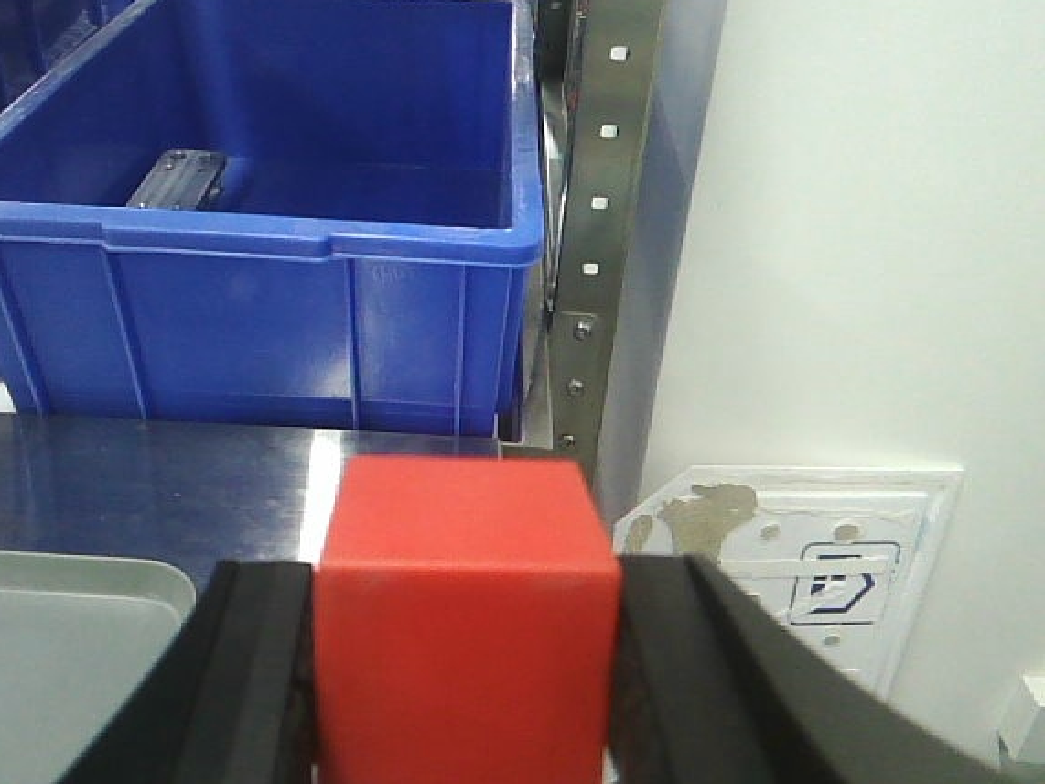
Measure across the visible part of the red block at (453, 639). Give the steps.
Actual size ~ 3.3 cm
Endpoints: (315, 636), (611, 643)
Size in pixels = sqrt((611 - 315)**2 + (643 - 636)**2) = 296 px
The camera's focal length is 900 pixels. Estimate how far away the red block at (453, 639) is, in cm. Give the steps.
Distance from the camera = focal length * actual size / size in pixels = 900 * 3.3 / 296 = 10.0 cm
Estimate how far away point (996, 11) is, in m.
0.604
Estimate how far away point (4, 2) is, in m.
0.955
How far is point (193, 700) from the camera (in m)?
0.087
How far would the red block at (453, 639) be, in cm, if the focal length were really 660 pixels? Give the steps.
Distance from the camera = focal length * actual size / size in pixels = 660 * 3.3 / 296 = 7.4 cm
